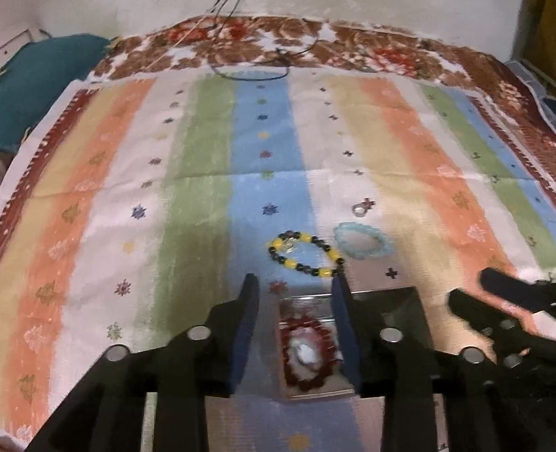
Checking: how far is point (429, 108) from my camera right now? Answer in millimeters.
about 600 mm

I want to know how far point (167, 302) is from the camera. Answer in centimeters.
about 29.0 cm

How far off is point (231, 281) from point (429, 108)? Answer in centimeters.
about 64.2 cm

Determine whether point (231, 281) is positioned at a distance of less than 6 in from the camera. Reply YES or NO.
NO

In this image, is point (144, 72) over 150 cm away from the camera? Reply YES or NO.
NO

